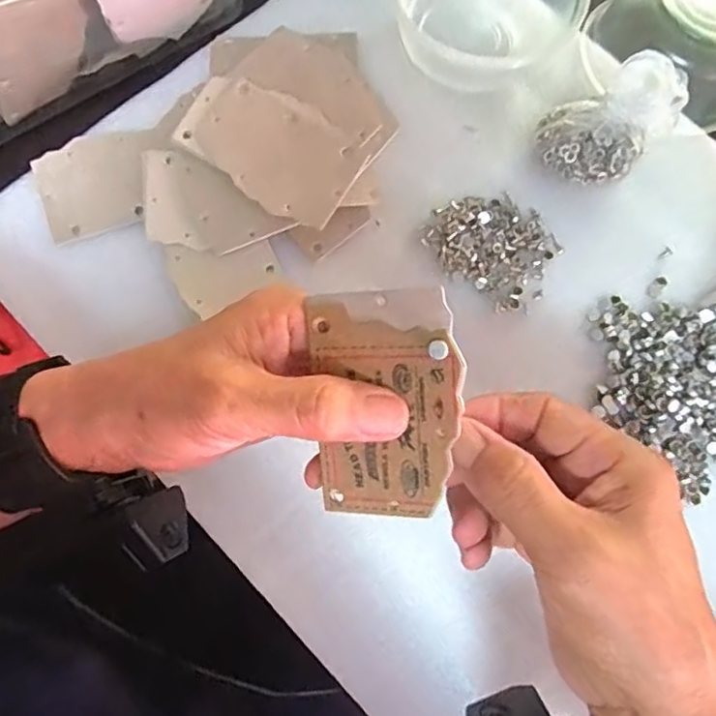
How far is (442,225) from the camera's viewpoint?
13.41 inches

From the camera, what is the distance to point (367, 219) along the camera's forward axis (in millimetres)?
341

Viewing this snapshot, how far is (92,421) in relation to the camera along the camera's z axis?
22.1 centimetres

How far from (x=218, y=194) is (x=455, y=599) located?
0.244 m

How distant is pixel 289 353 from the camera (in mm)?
226

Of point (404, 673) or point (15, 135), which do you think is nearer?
point (404, 673)

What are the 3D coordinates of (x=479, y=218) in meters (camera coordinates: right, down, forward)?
(0.070, -0.080, 0.342)

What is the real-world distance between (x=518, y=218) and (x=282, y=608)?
0.245 meters

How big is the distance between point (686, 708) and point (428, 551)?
0.130 m

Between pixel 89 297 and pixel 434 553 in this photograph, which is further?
pixel 89 297

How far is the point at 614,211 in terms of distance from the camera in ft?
1.156

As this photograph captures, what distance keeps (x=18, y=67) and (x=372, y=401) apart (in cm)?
28.0

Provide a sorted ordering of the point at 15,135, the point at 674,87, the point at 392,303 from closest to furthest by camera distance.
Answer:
the point at 392,303, the point at 674,87, the point at 15,135

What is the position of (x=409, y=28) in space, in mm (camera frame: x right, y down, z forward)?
(30, -189, 342)

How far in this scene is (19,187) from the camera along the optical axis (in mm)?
337

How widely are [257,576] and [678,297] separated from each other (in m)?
0.275

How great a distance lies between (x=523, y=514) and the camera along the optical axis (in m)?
0.198

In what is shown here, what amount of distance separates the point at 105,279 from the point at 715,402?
33.6 cm

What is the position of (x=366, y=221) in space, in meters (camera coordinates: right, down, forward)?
(0.005, -0.078, 0.341)

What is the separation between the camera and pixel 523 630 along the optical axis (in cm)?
29.2

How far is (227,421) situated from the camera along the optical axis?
0.663 ft

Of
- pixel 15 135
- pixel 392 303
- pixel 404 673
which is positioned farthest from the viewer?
pixel 15 135

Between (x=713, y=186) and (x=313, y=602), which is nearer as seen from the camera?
(x=313, y=602)
